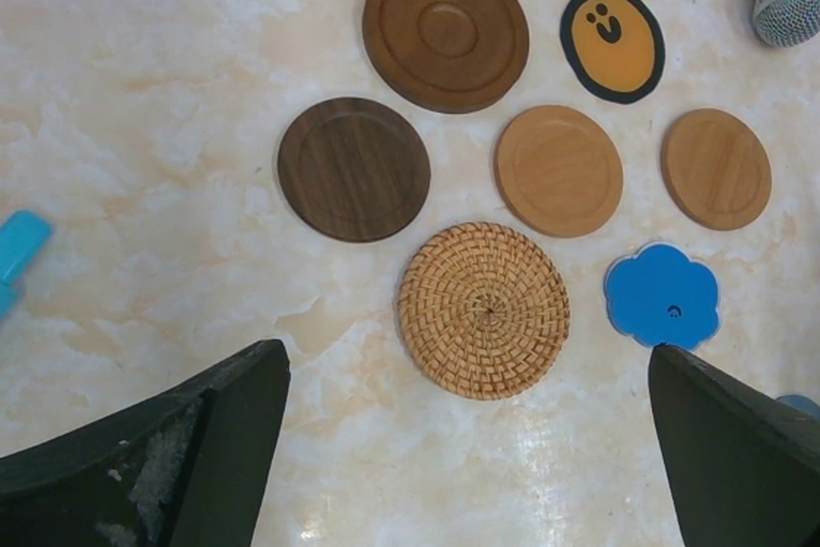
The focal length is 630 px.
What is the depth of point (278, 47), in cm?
38.1
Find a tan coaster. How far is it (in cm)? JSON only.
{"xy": [481, 300], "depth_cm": 38.2}
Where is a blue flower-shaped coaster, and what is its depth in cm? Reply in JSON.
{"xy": [661, 290], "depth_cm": 42.3}
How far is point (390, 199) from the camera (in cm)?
37.9
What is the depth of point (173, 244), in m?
0.344
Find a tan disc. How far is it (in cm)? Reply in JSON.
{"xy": [559, 161], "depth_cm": 41.5}
